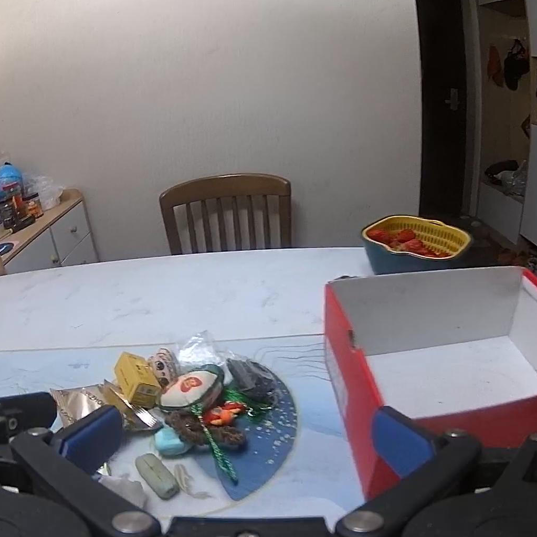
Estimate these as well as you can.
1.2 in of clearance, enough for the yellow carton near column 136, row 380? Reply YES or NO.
NO

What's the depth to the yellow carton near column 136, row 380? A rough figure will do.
16 in

